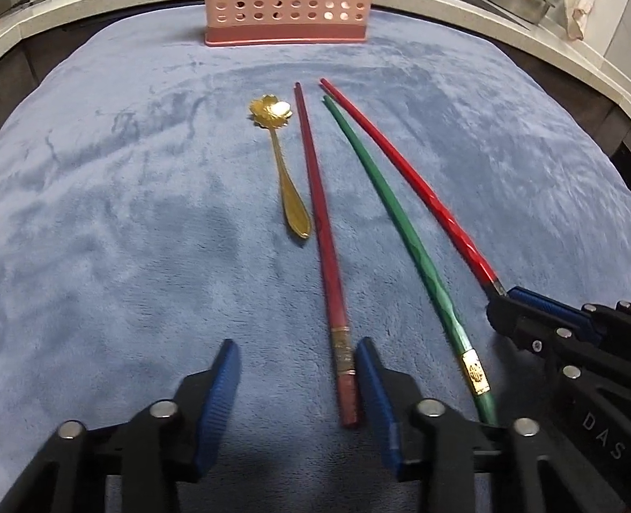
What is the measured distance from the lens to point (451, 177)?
0.650 feet

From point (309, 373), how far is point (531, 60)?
82.8cm

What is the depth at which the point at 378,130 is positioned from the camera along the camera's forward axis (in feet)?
0.705

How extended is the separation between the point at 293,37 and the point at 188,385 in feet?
1.141

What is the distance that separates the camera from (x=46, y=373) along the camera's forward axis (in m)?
0.100

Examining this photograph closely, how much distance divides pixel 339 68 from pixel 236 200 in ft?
0.608

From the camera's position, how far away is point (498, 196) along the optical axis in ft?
0.642

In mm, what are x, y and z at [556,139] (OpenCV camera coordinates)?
(255, -121, 261)

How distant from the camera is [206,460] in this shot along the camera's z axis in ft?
0.216

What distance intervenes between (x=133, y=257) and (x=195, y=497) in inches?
4.25

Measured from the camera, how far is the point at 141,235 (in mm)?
145

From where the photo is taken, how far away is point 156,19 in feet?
1.153

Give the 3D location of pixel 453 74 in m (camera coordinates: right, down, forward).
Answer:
(0.151, -0.193, 0.292)

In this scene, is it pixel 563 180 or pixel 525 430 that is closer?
pixel 525 430

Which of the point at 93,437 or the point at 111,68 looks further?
the point at 111,68

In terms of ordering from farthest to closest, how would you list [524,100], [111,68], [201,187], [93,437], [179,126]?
[524,100] > [111,68] > [179,126] > [201,187] > [93,437]

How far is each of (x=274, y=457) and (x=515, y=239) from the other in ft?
0.582

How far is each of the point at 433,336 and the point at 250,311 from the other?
0.265ft

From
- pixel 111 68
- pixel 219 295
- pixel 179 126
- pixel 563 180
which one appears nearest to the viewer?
pixel 219 295

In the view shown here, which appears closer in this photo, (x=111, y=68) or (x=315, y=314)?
(x=315, y=314)

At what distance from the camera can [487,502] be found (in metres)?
0.096

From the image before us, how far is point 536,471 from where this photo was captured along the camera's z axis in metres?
0.050

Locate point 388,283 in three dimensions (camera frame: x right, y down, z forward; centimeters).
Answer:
(3.4, 1.2, 15.0)
